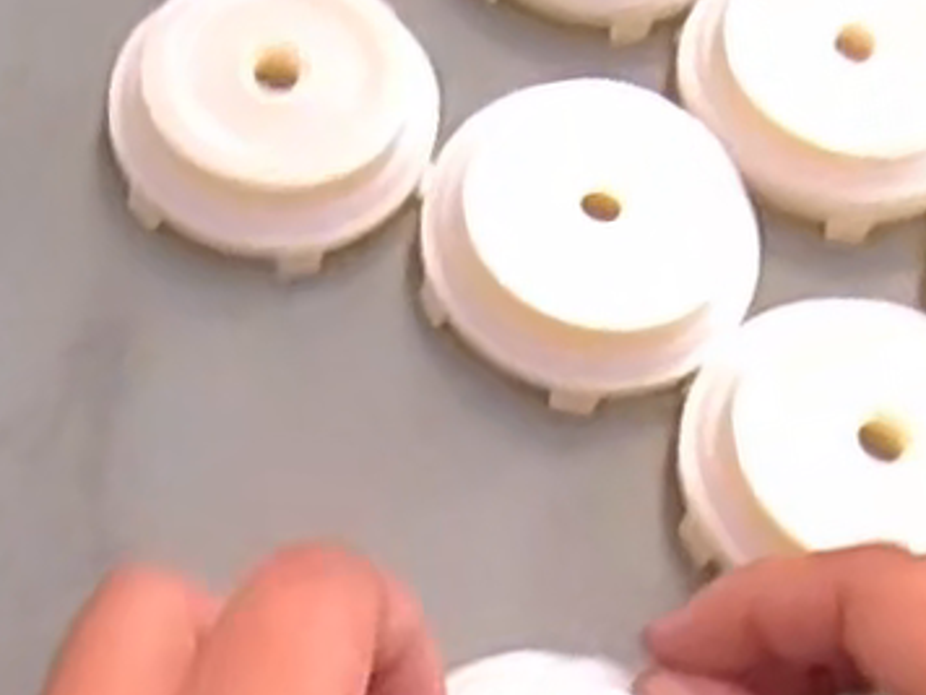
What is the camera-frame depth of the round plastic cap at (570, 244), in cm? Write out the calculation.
Edge pixels: (418, 244), (761, 244)
Real size across the line of sight ~ 6.0 cm
Apparent size = 761 - 418 = 343 px
Focal length ~ 1810 px
Distance from the camera = focal length * real size / apparent size = 1810 * 6.0 / 343 = 31.7 cm
